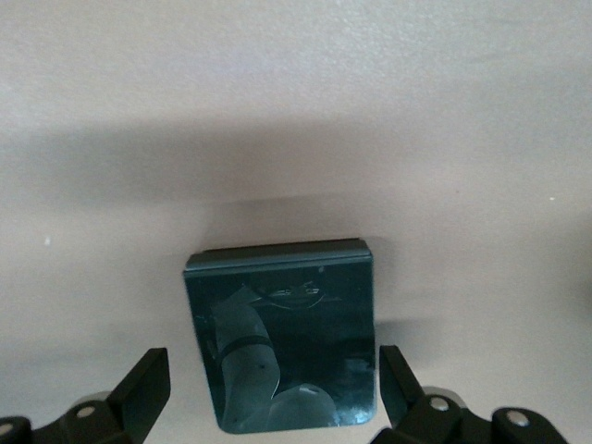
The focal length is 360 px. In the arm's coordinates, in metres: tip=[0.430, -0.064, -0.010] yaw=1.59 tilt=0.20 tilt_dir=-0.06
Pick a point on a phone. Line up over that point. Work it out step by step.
Phone: pixel (282, 342)
Going straight down, the gripper lands at: (274, 353)
Offset right in the image: about 0.004 m
Offset up in the image: about 0.017 m
Image right, in the arm's axes = (cos(yaw), sin(yaw)) = (cos(1.59), sin(1.59)) = (-0.019, 1.000)
Image up, in the arm's axes = (-sin(yaw), cos(yaw)) = (-1.000, -0.019)
Move = offset right * image right + offset up * image up = 0.004 * (-0.019, 1.000) + 0.017 * (-1.000, -0.019) = (-0.017, 0.004) m
New position = tip + move = (0.430, -0.064) + (-0.017, 0.004) = (0.413, -0.060) m
Distance to move = sqrt((-0.017)^2 + 0.004^2) = 0.017 m
Lined up before the move (within 0.02 m)? 0.017 < 0.02, so yes
